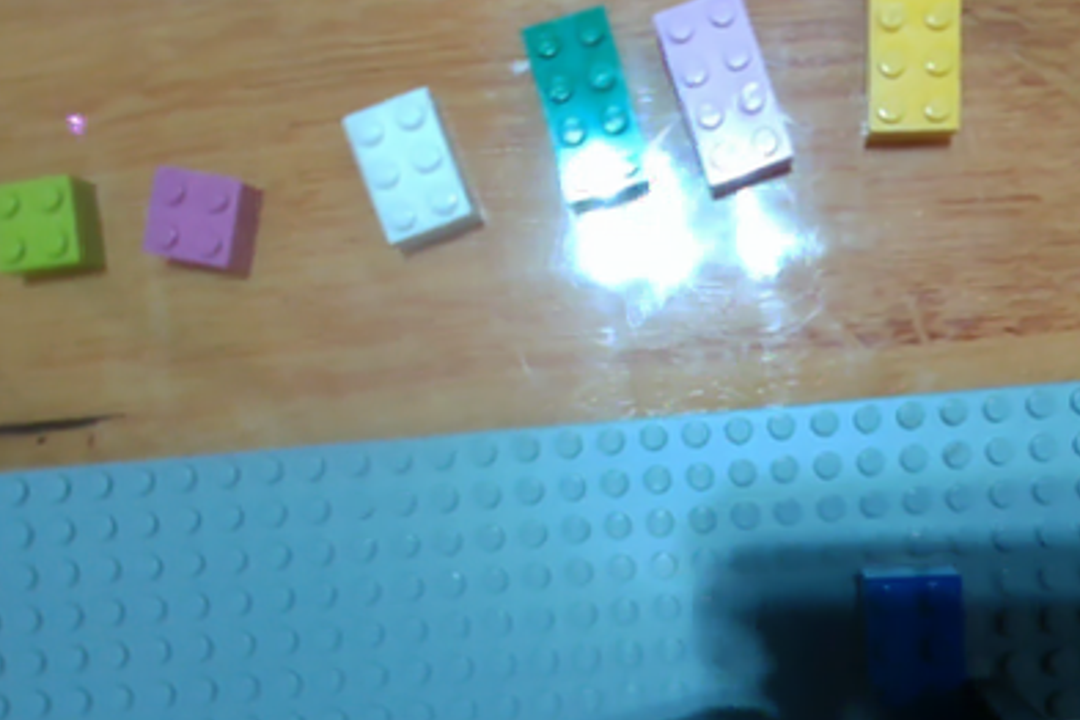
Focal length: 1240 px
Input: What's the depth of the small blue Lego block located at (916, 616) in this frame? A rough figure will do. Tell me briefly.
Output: The depth is 22 cm.
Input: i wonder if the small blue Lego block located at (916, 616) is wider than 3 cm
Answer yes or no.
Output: No.
